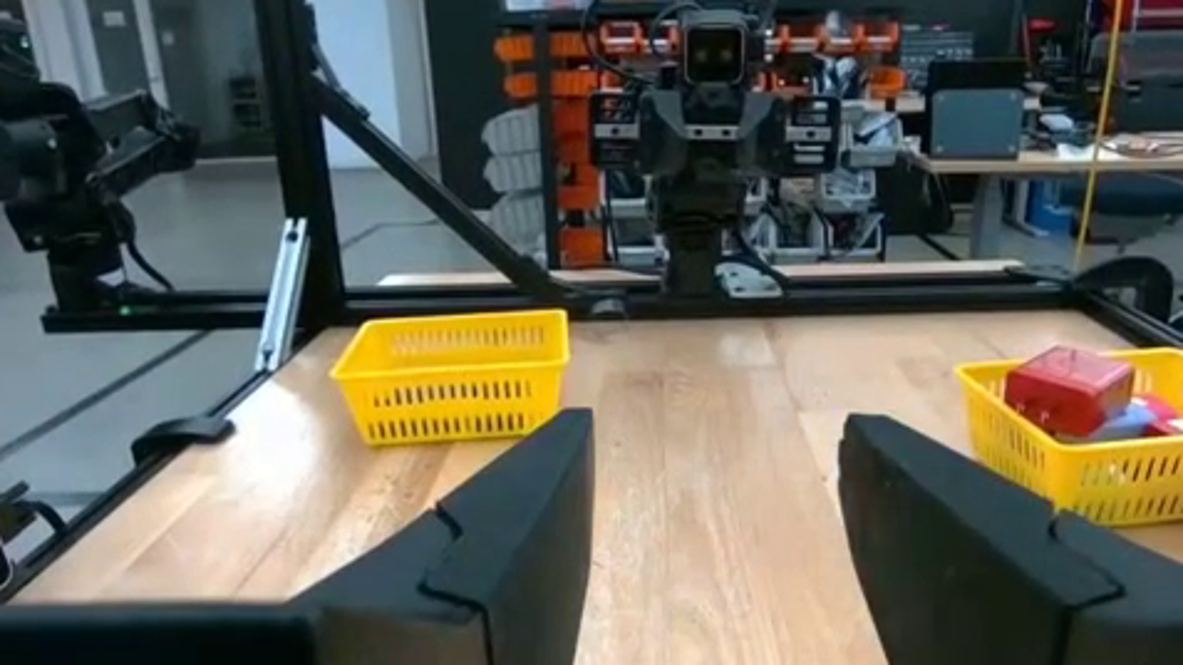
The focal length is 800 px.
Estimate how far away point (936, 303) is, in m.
0.76
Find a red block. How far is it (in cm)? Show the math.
Position in the image: (1070, 388)
Endpoints: (1005, 392), (1132, 392)
Size in pixels = 1132 - 1005 = 127 px
Physical size ~ 6.6 cm
Depth = focal length * physical size / size in pixels = 800 * 6.6 / 127 = 41.6 cm
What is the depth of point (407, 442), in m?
0.53
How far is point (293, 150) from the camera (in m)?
0.72
